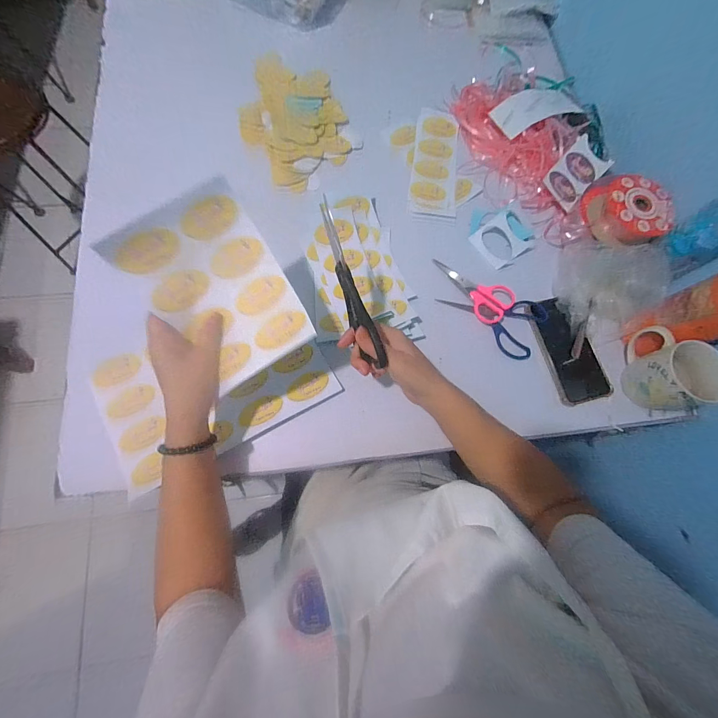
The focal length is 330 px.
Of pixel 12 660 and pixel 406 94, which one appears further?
pixel 12 660

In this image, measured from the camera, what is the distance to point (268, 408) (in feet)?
1.513

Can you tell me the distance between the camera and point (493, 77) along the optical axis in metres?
0.662

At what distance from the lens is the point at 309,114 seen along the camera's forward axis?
58.9cm

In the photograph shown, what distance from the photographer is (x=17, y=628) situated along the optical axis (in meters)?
1.076

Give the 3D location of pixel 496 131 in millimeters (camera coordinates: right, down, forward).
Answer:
(254, -422, 615)

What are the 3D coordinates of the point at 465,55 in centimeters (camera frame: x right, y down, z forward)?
(22.3, -63.6, 69.5)

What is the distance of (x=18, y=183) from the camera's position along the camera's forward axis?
4.395ft

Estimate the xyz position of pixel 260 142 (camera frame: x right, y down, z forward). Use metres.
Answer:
(-0.177, -0.390, 0.598)

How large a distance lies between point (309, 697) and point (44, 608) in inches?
60.93

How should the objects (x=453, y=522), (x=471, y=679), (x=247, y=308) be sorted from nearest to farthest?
(x=471, y=679) → (x=453, y=522) → (x=247, y=308)

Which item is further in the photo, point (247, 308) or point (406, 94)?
point (406, 94)

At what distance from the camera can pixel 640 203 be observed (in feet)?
1.714

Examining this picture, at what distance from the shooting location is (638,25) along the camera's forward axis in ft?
1.952

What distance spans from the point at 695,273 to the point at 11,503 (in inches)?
73.85

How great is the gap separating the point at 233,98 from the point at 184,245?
465 millimetres

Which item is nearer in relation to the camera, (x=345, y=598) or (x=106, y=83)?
(x=345, y=598)

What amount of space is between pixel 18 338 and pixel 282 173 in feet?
4.650

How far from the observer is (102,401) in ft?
1.497

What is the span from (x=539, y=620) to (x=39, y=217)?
2018mm

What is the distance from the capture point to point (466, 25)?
72.1cm

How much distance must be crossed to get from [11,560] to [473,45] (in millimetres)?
1973

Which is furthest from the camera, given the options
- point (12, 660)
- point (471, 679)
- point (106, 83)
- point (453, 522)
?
point (12, 660)
